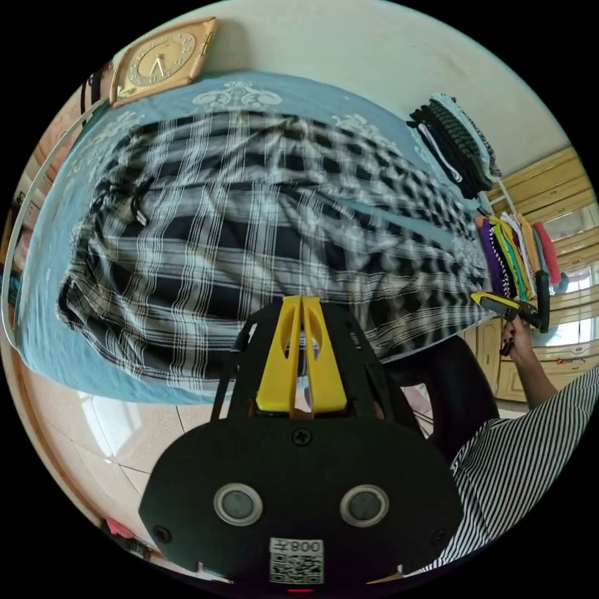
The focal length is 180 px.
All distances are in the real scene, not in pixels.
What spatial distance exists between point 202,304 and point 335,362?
0.815 ft

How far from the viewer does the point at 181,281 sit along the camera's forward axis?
0.799 ft

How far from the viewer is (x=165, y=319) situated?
0.758 feet

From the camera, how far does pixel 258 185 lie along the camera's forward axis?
0.299 meters

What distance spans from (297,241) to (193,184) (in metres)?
0.247

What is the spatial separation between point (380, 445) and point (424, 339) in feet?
1.451

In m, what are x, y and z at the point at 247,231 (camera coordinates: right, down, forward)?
(-0.096, -0.130, 0.287)

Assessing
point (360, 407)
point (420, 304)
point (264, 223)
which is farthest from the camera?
point (420, 304)

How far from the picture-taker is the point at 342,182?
14.32 inches

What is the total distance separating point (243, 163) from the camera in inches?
11.52

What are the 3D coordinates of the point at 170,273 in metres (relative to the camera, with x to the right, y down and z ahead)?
(-0.214, -0.052, 0.238)

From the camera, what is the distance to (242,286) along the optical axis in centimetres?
27.7

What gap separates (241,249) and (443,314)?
539mm

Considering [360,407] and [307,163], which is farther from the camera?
[307,163]

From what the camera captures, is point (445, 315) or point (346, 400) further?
point (445, 315)

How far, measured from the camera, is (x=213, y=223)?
266 mm

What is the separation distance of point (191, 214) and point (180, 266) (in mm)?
99

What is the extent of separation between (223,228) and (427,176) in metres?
0.866

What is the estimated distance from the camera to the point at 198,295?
252 mm

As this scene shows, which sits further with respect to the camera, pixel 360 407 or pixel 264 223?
pixel 264 223

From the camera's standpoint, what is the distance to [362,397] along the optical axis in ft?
0.208

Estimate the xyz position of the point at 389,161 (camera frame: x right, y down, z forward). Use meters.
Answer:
(0.310, -0.507, 0.451)

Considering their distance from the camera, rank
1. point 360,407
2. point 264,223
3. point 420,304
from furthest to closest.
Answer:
point 420,304 → point 264,223 → point 360,407
